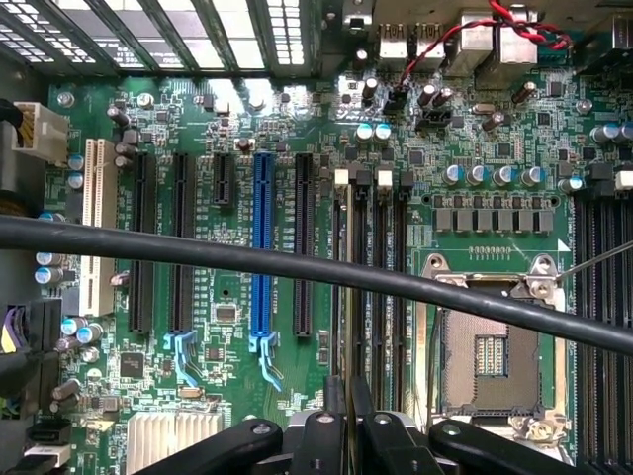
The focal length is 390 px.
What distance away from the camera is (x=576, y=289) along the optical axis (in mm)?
199

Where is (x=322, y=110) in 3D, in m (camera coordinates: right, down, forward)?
(0.004, -0.069, 0.204)

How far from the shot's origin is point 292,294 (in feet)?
0.656

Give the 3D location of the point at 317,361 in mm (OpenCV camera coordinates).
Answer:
(1, 61, 198)

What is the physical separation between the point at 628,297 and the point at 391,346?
0.409ft

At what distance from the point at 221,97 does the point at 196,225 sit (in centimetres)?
6.9

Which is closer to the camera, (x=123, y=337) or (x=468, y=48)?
(x=468, y=48)

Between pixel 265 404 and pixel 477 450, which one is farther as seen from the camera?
pixel 265 404

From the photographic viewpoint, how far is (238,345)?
19.9cm

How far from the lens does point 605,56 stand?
0.186m

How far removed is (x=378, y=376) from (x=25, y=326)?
0.166m

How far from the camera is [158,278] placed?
0.656 feet

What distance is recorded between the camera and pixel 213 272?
20.1cm

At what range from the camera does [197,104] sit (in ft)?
0.671

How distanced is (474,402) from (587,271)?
89 mm

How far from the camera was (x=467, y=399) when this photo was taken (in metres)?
0.195

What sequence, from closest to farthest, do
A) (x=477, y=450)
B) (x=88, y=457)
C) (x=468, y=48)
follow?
(x=477, y=450), (x=468, y=48), (x=88, y=457)
